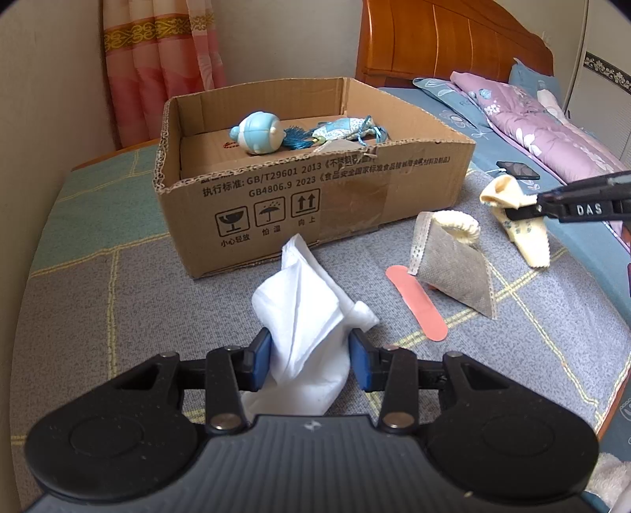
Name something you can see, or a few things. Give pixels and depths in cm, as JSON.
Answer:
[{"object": "bunched white cloth", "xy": [305, 316], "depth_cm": 13.6}, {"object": "blue tassel", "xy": [294, 138], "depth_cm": 31.7}, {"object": "patterned blue-and-white sachet", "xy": [343, 128], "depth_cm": 31.0}, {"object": "cardboard box", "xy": [315, 197], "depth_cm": 19.0}, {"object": "grey triangular fabric pouch", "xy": [454, 268], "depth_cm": 18.6}, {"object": "flat salmon-pink strip", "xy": [416, 302], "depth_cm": 19.6}]

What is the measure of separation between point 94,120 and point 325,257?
61.4cm

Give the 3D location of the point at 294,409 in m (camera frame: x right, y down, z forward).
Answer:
(-0.008, 0.068, 0.127)

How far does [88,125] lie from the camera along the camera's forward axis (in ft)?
1.361

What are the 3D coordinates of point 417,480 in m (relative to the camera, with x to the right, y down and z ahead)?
(0.020, 0.040, 0.041)

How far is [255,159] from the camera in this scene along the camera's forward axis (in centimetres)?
28.5

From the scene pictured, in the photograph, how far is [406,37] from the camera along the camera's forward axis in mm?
915

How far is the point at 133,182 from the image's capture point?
283 millimetres

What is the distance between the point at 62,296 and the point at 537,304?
15.92 inches

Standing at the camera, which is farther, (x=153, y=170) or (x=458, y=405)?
(x=153, y=170)

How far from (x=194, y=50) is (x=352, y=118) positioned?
0.582 metres

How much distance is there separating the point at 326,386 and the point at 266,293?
2.14 inches

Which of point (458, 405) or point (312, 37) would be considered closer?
point (458, 405)

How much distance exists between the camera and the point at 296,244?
0.181 meters

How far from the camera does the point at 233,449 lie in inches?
1.98

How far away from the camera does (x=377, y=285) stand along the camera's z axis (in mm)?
207

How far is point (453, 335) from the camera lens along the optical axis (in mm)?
180

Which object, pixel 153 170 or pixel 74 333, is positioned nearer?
pixel 74 333
